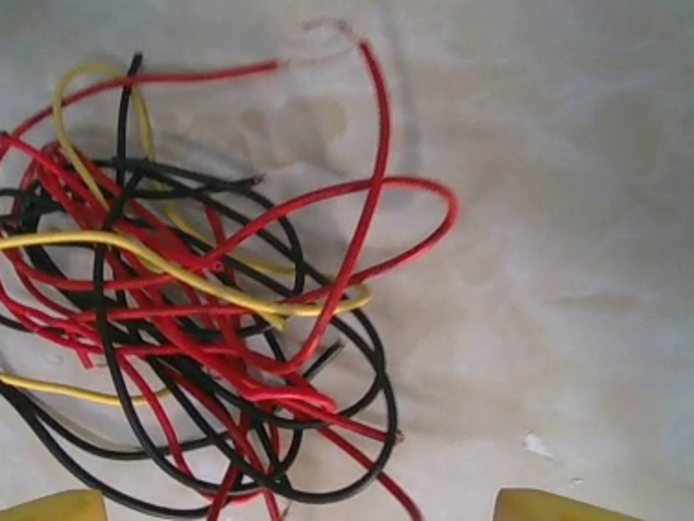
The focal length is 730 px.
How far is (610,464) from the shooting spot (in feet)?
0.712

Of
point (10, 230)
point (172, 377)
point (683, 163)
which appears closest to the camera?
point (683, 163)

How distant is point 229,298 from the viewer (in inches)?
8.38

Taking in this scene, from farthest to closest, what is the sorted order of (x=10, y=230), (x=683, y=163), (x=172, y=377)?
(x=10, y=230) → (x=172, y=377) → (x=683, y=163)

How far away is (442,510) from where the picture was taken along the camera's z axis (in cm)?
23.0

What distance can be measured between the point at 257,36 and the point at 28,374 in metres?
0.158

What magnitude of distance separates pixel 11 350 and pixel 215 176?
0.111 meters

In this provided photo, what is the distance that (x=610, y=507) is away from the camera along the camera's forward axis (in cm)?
21.6

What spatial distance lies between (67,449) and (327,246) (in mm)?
130

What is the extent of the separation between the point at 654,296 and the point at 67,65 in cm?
23.1

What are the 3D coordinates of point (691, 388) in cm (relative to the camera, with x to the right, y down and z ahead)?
(9.7, 3.6, 21.2)

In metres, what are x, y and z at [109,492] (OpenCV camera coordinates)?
(-0.087, 0.084, 0.260)

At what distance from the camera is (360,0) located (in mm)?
250

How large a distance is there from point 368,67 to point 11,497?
0.700 feet

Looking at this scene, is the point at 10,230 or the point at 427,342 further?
the point at 10,230

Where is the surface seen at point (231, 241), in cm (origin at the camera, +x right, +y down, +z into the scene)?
(-3.5, -0.6, 21.6)

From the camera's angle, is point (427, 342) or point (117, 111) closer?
point (427, 342)

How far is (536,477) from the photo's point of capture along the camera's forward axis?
8.76 inches

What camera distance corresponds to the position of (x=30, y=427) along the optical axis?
27.1cm

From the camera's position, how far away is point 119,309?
22.7cm

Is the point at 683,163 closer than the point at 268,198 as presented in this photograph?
Yes

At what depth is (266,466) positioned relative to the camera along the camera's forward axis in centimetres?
24.5

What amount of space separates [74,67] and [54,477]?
16.0 cm
